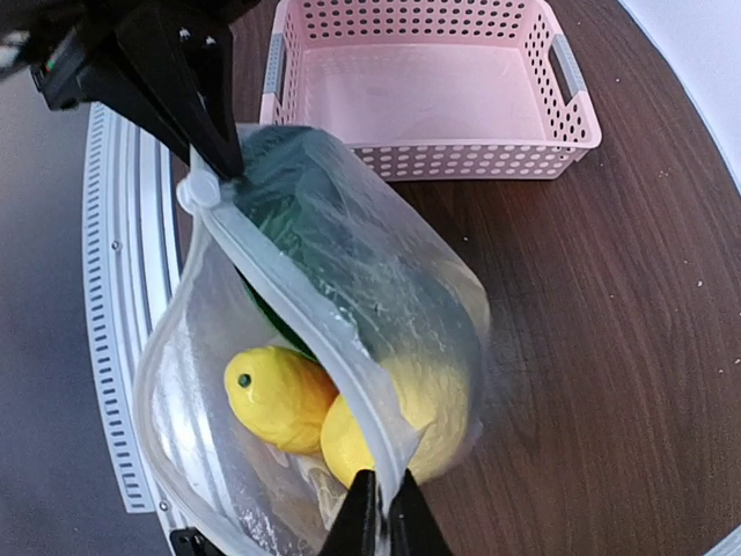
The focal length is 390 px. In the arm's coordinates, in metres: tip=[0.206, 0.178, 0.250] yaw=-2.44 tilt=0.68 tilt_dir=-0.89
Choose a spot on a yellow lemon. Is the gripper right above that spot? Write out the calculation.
Yellow lemon: pixel (281, 394)
Where the gripper would land: (382, 485)
Error right in the picture ≈ -0.045 m
Error up in the picture ≈ 0.021 m
Picture right, in the arm's axes = (cos(yaw), sin(yaw)) = (cos(-2.44), sin(-2.44)) = (-0.764, -0.645)
Picture up, in the arm's axes = (-sin(yaw), cos(yaw)) = (0.645, -0.764)
Move = error right × picture right + error up × picture up = -0.045 × (-0.764, -0.645) + 0.021 × (0.645, -0.764) = (0.048, 0.013) m
Goal = tip + move = (0.206, 0.178) + (0.048, 0.013) = (0.254, 0.191) m
Distance to move = √(0.048² + 0.013²) = 0.050 m
Lined up (within 0.02 m)? 0.050 ≥ 0.02, so no
